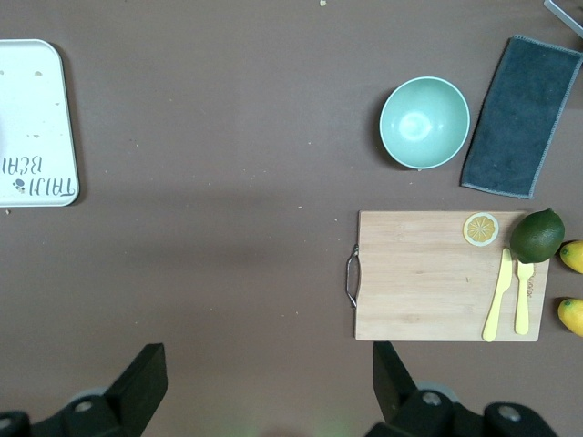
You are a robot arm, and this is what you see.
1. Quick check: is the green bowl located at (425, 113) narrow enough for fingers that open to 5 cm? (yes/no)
No
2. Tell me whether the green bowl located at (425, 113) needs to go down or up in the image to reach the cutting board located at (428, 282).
down
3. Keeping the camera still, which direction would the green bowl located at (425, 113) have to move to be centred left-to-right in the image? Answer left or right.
left
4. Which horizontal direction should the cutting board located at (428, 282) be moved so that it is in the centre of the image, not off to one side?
left
